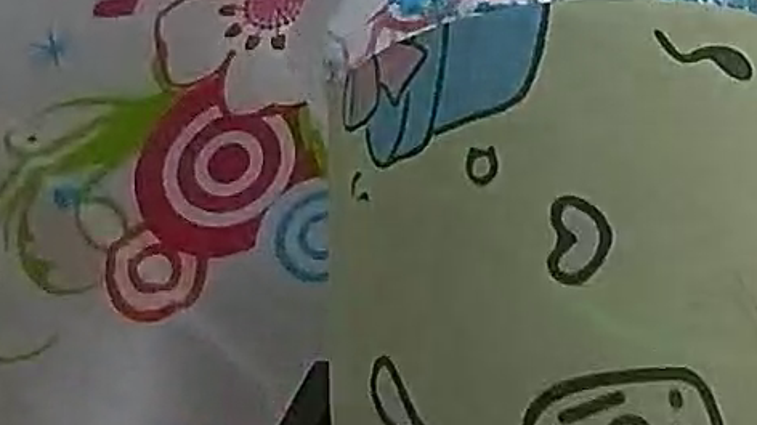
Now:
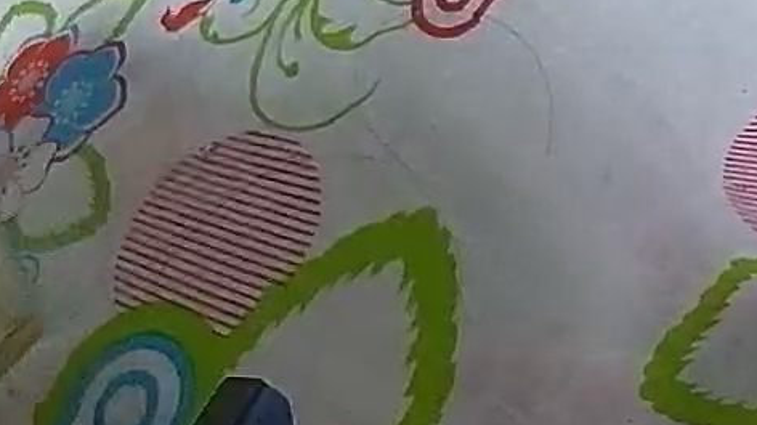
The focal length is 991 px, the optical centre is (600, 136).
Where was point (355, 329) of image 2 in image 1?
out of view
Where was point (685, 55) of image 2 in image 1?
out of view
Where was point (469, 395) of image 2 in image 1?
out of view
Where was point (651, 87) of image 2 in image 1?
out of view
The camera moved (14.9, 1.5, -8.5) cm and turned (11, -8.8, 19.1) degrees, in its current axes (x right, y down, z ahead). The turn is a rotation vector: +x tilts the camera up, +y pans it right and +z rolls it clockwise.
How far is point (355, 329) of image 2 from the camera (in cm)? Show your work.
In image 1: out of view, so can't triangulate
Depth by eye ≈ 20.2 cm
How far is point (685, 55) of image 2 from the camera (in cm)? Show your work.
In image 1: out of view, so can't triangulate
Depth by eye ≈ 23.0 cm
